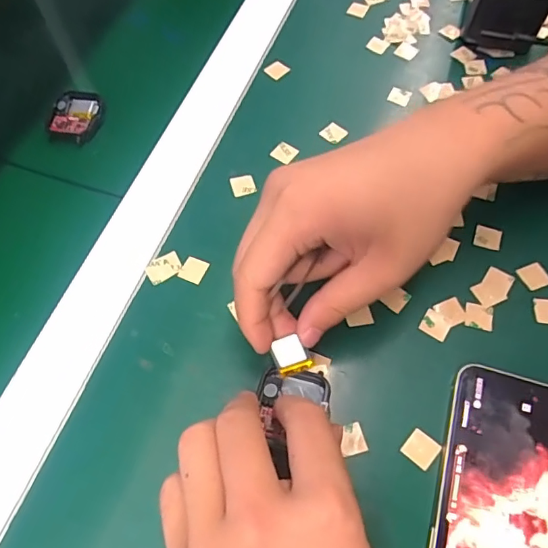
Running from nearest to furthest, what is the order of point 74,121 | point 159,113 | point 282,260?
point 282,260
point 74,121
point 159,113

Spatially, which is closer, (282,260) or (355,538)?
(355,538)

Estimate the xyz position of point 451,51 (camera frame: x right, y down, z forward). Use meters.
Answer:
(0.142, -0.179, 0.395)

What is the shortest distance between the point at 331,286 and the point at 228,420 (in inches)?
3.16

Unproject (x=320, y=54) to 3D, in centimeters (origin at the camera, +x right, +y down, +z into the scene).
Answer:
(3.7, -17.8, 39.5)

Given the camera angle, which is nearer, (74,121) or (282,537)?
(282,537)

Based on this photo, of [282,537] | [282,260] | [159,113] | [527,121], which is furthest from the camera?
[159,113]

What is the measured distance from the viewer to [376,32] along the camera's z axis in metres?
0.41

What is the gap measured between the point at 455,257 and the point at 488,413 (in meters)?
0.10

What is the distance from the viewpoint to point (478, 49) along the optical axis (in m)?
0.39

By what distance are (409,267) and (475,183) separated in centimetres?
4.8

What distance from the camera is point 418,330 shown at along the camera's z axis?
28.0 cm

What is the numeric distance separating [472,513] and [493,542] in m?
0.01

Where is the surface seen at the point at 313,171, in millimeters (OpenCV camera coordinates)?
(17, -46, 215)

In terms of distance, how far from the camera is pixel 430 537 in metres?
0.23

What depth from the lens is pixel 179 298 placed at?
0.942 feet

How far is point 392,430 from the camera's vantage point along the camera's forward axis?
0.837 ft

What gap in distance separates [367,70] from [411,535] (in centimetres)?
32.7

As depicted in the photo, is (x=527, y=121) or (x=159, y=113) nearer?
(x=527, y=121)

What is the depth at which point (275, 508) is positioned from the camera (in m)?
0.17

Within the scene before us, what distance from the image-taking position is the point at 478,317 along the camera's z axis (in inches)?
11.17

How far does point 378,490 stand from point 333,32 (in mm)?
350

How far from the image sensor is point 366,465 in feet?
0.81
